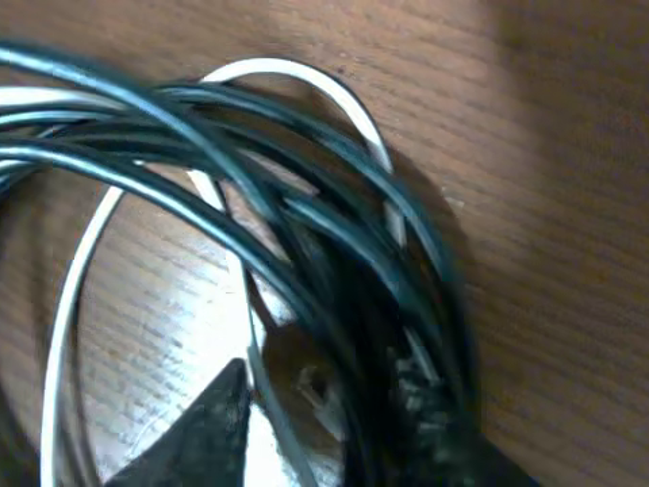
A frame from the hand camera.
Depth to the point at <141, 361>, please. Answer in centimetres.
about 10.9 cm
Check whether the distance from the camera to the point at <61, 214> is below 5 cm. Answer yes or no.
no
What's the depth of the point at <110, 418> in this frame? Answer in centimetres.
about 11.0 cm
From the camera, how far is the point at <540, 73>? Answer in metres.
about 0.096 m
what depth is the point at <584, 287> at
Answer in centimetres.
about 9.5 cm
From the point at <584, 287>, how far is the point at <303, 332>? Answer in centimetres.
about 6.2 cm
